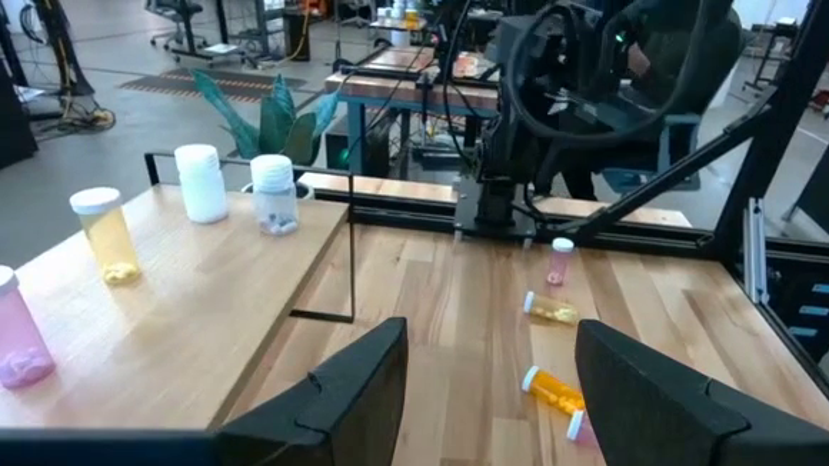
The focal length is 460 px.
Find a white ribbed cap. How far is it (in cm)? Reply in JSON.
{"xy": [270, 166], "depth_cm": 37.6}
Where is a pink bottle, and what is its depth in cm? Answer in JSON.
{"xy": [562, 245], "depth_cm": 60.3}
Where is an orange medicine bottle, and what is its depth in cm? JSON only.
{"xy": [549, 390], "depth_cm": 45.1}
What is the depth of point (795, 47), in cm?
55.3
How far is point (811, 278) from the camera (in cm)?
71.2
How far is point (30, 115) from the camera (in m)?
3.263
